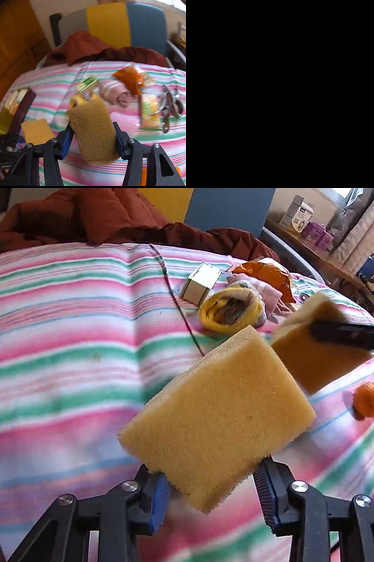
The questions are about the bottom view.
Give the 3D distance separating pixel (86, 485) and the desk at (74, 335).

13.0 centimeters.

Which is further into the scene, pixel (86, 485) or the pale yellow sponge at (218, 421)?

Pixel (86, 485).

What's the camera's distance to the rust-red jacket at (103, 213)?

27.7 centimeters.

